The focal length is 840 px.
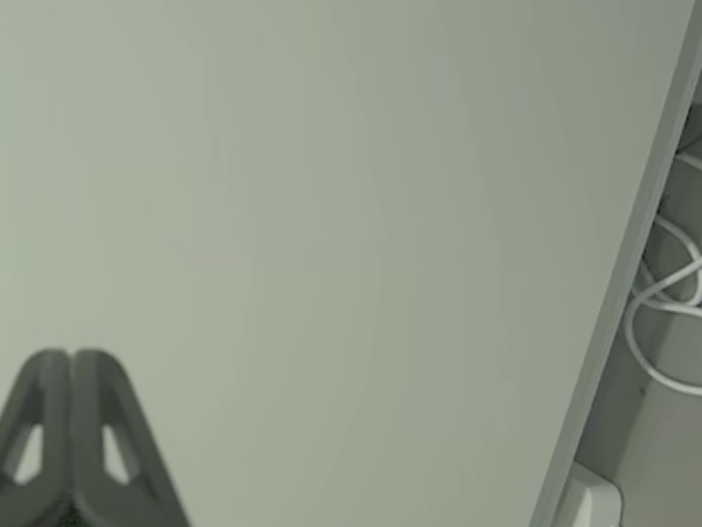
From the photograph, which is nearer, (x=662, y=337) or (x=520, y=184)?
(x=520, y=184)

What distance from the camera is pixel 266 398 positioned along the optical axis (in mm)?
787

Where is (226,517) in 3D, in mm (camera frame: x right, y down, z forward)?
(-120, 257, 834)

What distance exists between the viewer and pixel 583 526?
93.0 centimetres

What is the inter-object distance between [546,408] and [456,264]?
186 mm

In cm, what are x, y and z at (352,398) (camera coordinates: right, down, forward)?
(0.0, 12.6, 80.9)

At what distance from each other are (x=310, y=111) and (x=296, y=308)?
173mm

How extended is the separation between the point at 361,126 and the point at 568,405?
349 millimetres

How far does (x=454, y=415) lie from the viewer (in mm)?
844

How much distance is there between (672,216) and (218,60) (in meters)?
0.454

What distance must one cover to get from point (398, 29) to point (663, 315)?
392 mm

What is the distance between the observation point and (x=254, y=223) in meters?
0.716

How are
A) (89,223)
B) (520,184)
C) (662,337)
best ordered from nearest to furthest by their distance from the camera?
(89,223) → (520,184) → (662,337)

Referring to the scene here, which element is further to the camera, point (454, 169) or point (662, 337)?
point (662, 337)

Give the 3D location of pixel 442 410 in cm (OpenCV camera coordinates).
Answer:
(8.2, 13.9, 84.0)

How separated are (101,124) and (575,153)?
38.3 cm

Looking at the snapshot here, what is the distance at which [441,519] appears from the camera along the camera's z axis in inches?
35.28

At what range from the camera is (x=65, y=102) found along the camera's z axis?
63.4 centimetres

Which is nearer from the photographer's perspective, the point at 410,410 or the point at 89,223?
the point at 89,223

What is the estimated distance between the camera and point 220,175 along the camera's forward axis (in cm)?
69.1

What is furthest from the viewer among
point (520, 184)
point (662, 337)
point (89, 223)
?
point (662, 337)

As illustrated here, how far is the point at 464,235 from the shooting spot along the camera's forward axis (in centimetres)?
76.9

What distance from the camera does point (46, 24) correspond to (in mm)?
607
